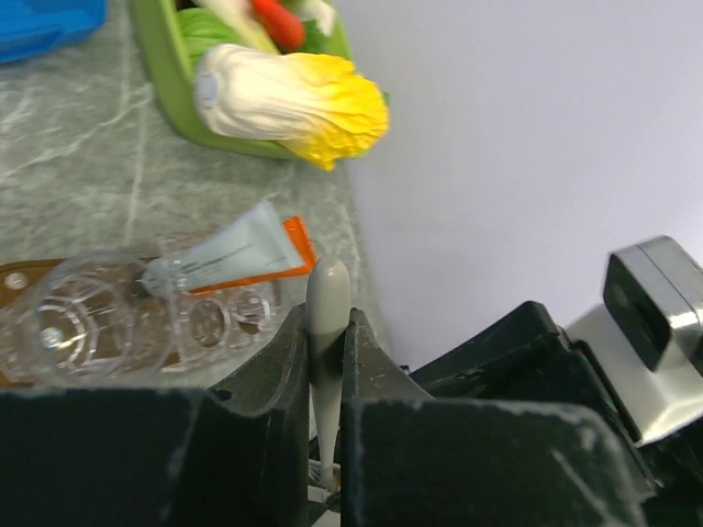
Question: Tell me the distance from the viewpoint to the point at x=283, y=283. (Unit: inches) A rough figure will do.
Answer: About 22 inches

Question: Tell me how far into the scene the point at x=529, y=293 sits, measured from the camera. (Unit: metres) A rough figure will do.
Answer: About 0.68 metres

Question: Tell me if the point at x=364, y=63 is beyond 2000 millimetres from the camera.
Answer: No

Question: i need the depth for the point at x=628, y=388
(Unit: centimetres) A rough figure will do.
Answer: About 18 centimetres

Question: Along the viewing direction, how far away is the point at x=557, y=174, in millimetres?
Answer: About 637 millimetres

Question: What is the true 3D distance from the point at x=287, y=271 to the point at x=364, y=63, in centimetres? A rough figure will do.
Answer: About 59 centimetres

